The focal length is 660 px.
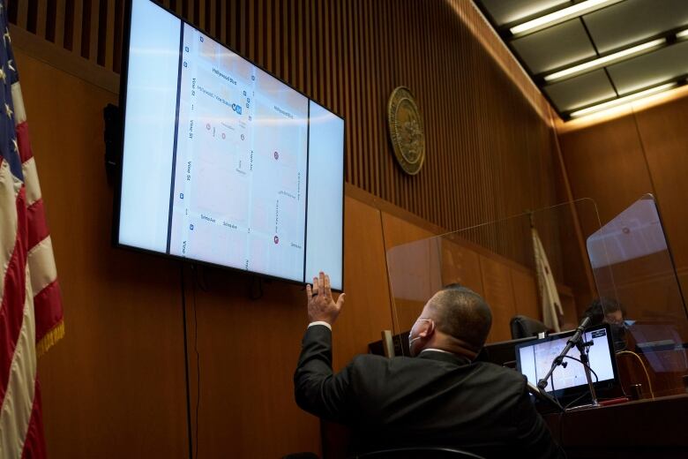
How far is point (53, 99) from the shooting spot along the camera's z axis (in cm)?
237

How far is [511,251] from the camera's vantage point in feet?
15.1

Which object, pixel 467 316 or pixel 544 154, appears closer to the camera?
pixel 467 316

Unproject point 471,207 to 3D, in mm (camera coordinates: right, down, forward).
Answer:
(1171, -198, 6055)

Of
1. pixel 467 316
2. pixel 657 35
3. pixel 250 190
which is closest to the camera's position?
pixel 467 316

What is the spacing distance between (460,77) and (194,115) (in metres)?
4.47

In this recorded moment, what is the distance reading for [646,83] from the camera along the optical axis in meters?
8.73

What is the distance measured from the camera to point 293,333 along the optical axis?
3279mm

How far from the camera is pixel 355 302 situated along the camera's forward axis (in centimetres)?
382

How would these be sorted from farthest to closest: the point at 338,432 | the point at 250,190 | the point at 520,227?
the point at 520,227
the point at 338,432
the point at 250,190

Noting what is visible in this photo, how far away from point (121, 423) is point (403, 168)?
304cm

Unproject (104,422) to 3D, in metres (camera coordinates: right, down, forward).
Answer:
(-0.82, 0.66, 2.24)

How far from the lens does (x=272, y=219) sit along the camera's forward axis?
296 centimetres

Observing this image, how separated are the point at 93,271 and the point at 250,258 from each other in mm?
676

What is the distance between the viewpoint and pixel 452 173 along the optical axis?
19.2 ft

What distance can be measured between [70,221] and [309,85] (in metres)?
1.98

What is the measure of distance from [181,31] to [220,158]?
527 millimetres

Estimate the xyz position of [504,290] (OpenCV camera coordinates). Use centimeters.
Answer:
(120, 46, 494)

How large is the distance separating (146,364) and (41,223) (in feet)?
2.38

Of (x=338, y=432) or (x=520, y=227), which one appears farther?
(x=520, y=227)

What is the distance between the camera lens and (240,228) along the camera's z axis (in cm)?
277

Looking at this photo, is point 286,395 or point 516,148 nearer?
point 286,395

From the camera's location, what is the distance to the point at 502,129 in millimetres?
7520
